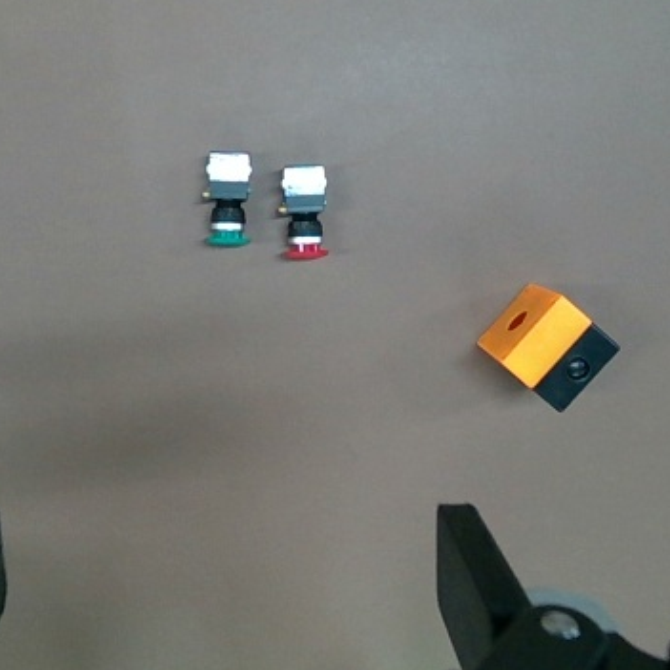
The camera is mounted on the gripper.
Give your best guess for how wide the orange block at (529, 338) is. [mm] It measures about 68 millimeters.
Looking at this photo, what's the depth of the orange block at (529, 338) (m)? Roughly 0.578 meters from the viewpoint.
